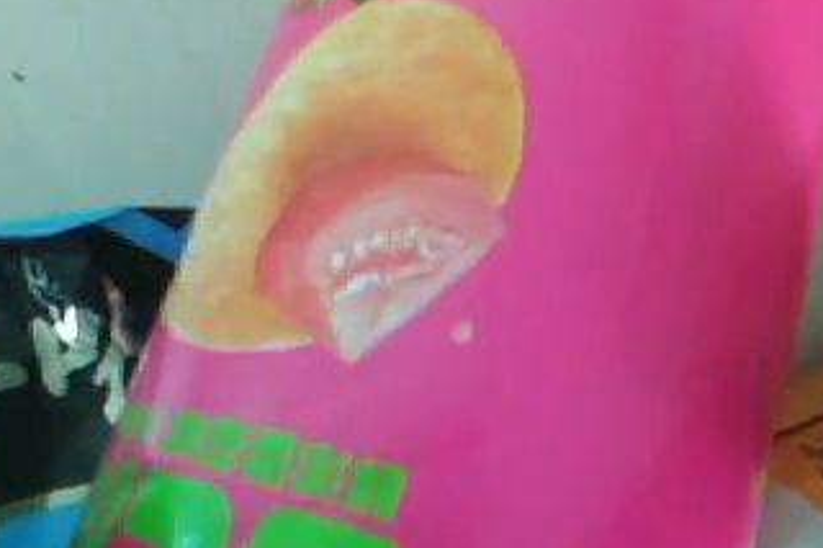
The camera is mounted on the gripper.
(1) Depth to the pink chip tube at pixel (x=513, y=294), please. (Unit: metres) No need to be exact. Return JSON.
Solution: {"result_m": 0.10}
(2) To line the hand up with the pink chip tube, how far left or right, and how far up or down in metres? No need to be exact. Return JSON. Positive means right and down.
Solution: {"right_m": 0.01, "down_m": -0.02}
